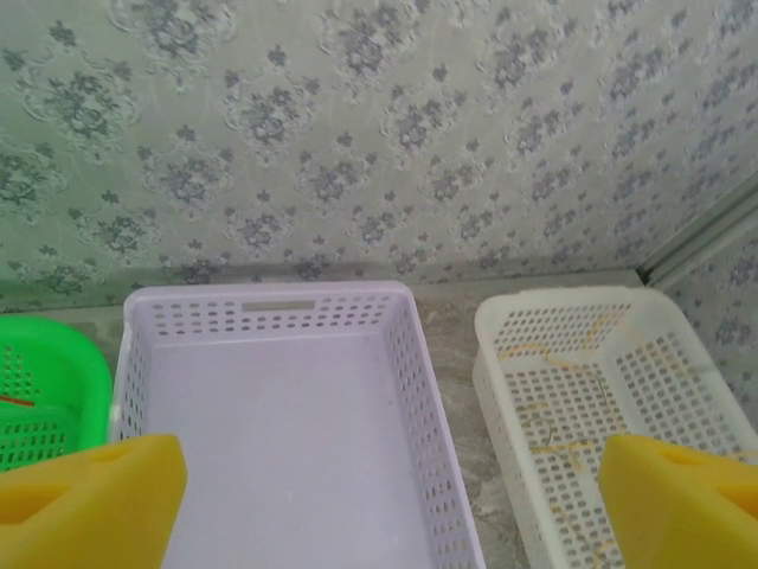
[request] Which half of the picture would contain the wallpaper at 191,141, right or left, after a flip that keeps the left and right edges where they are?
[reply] left
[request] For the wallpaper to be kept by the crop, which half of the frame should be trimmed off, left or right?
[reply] right
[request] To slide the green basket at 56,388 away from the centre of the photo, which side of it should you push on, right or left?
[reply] right
